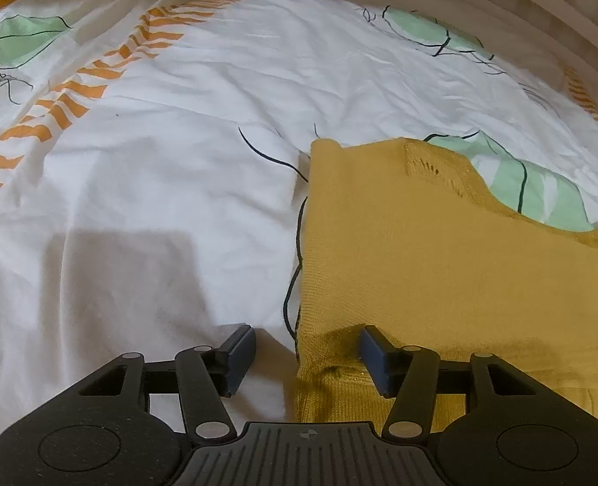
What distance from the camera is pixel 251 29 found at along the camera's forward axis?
0.33 metres

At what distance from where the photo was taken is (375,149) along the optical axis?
207mm

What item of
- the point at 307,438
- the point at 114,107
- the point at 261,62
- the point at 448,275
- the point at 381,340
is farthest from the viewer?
the point at 261,62

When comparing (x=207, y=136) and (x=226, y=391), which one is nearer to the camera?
(x=226, y=391)

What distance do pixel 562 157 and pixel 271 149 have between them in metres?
0.33

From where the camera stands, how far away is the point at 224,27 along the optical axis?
0.32m

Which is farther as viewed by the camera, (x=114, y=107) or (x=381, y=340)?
(x=114, y=107)

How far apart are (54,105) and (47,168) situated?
0.284ft

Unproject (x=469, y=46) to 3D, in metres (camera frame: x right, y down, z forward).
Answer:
(0.288, -0.345, 0.431)

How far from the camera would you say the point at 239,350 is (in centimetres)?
10.9

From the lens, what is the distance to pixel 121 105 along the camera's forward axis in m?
0.22

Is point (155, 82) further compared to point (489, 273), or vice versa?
point (155, 82)

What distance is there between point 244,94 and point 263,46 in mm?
116

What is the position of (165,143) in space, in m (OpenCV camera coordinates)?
(-0.088, -0.066, 0.195)

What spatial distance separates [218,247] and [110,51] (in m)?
0.31

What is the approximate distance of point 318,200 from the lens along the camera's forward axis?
0.559ft

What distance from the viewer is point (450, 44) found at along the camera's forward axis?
403mm

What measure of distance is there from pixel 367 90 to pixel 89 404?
0.30 m

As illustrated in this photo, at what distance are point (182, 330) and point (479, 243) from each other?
6.68 inches

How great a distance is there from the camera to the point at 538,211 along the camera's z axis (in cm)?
21.0

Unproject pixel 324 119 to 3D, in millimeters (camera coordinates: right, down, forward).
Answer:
(19, -96, 241)

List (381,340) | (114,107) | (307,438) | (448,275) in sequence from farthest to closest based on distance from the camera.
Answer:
(114,107), (448,275), (381,340), (307,438)

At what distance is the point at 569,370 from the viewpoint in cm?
13.2
